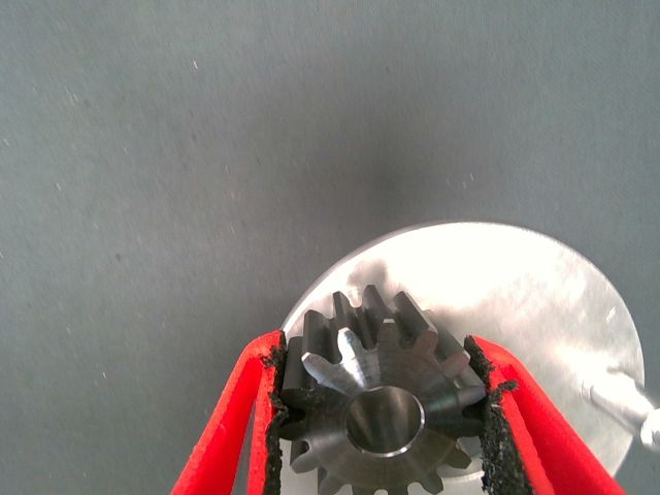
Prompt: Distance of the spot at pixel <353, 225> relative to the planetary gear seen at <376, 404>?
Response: about 6.1 cm

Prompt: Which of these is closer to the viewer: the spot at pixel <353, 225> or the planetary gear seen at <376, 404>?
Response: the planetary gear seen at <376, 404>

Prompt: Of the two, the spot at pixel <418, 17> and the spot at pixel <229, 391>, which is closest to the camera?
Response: the spot at pixel <229, 391>

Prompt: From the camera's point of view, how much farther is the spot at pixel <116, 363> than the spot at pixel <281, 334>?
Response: about 3.5 cm

